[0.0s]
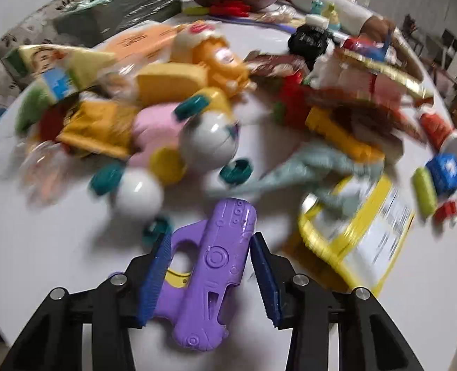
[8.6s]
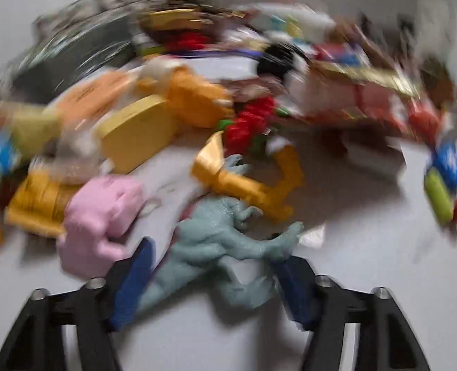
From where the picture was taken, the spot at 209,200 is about twelve centimetres away.
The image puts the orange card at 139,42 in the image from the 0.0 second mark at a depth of twenty centimetres.
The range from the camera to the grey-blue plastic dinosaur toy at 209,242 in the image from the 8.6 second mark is ten centimetres.
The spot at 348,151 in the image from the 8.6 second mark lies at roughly sixteen centimetres from the camera.
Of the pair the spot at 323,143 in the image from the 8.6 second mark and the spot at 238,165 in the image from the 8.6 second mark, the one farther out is the spot at 323,143 in the image from the 8.6 second mark.
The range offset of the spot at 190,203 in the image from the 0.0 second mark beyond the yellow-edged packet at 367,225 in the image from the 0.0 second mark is four centimetres.
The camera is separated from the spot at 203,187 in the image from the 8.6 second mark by fifteen centimetres.
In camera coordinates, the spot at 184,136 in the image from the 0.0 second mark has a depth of twelve centimetres.
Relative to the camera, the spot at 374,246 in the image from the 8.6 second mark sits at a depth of twelve centimetres.
